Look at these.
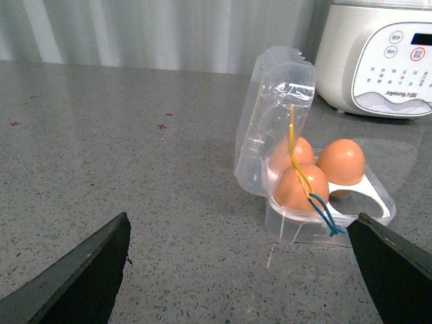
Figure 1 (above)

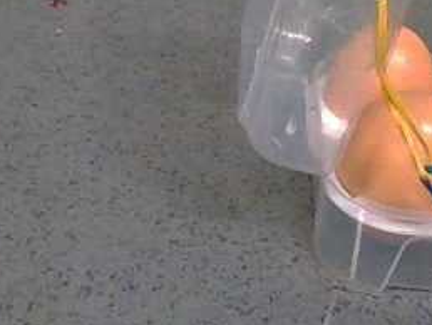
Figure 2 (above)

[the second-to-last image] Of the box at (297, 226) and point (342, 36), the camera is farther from point (342, 36).
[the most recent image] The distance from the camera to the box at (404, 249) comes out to 21 cm.
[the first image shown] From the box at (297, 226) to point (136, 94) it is 43 cm.
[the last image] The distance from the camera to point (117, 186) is 26 cm.
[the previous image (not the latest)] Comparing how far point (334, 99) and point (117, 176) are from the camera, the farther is point (334, 99).
